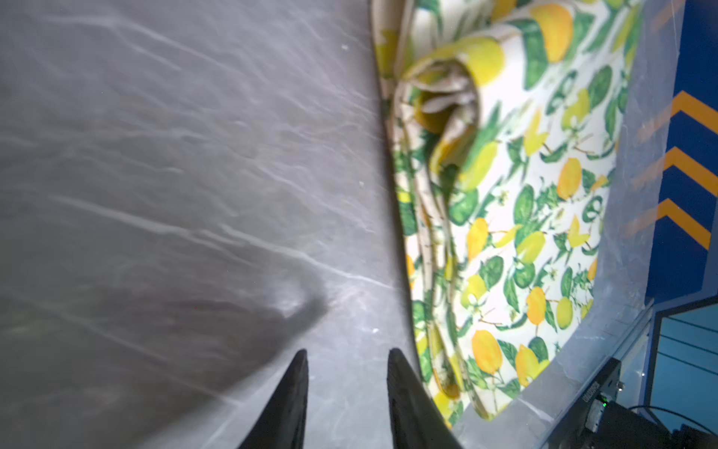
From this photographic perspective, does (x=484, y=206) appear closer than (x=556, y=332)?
Yes

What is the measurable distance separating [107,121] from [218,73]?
0.033m

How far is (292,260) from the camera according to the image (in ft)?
0.337

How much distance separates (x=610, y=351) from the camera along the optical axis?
360mm

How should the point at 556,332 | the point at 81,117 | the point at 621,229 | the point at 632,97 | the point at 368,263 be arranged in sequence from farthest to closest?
1. the point at 621,229
2. the point at 632,97
3. the point at 556,332
4. the point at 368,263
5. the point at 81,117

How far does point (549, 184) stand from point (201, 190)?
0.178 metres

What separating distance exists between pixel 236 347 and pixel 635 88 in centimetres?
45.2

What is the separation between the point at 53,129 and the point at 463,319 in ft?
0.583

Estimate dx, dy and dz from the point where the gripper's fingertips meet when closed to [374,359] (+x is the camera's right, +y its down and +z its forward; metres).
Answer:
(0.013, 0.018, 0.038)

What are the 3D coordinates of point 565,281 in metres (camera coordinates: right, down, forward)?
(0.161, 0.043, 0.187)

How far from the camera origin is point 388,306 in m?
0.132

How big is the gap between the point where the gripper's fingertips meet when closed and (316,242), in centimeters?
4.6

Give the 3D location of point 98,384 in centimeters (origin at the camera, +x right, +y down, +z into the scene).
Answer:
(-7.7, 4.7, 7.6)

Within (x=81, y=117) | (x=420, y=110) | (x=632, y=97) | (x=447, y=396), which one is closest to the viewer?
(x=81, y=117)

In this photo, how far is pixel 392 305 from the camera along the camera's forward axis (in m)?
0.134

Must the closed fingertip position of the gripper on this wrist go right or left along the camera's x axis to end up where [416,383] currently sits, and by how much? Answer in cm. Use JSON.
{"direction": "right", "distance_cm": 2.0}

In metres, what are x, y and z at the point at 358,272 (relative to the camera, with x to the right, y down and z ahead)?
(0.004, 0.023, 0.120)

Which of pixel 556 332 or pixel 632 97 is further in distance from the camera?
pixel 632 97

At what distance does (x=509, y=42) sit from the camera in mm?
81

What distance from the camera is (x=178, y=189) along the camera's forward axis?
0.081m

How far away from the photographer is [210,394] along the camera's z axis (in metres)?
0.093

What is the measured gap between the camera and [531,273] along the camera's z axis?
6.57 inches

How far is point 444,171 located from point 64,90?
11.9cm

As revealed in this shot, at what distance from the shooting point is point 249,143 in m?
0.089

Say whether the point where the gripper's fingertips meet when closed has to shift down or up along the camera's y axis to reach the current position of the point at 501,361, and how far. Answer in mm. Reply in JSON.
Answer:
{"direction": "down", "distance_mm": 32}

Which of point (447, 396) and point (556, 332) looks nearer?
point (447, 396)

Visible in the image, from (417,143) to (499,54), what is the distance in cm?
3.6
